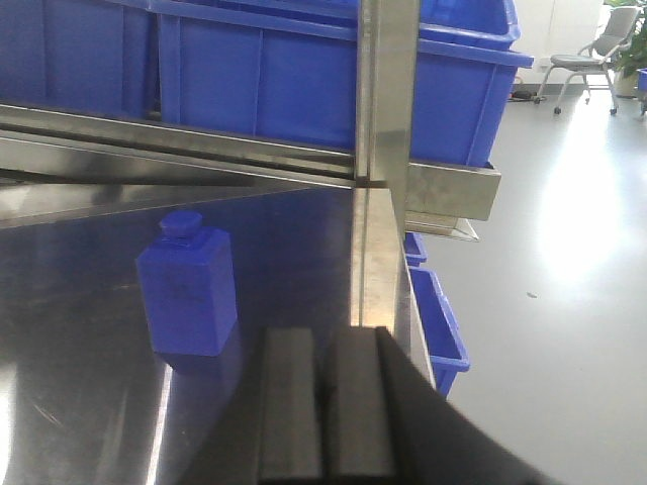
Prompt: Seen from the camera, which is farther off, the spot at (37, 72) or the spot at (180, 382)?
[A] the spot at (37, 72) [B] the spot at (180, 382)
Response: [A]

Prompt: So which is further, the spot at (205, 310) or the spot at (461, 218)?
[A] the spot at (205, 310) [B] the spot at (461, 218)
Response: [B]

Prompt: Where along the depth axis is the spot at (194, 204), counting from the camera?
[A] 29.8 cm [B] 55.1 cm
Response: [B]

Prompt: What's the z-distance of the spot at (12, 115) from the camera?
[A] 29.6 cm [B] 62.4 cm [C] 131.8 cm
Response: [B]

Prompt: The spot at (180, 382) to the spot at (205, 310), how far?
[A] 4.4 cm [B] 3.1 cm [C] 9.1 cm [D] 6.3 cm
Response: [A]

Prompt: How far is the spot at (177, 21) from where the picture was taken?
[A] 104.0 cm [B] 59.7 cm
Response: [B]

